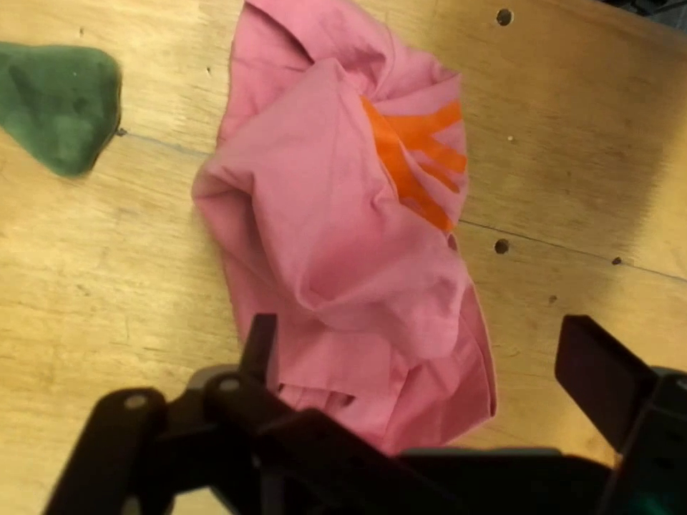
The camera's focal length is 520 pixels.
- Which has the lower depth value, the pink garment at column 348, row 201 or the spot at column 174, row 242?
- The pink garment at column 348, row 201.
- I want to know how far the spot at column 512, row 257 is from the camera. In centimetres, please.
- 32.8 cm.
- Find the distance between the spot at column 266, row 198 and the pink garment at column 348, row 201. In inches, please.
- 1.6 in.
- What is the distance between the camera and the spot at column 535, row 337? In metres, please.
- 0.339 m.
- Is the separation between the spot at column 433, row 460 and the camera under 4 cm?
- No.
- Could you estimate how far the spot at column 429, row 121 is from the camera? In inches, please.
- 11.4 in.
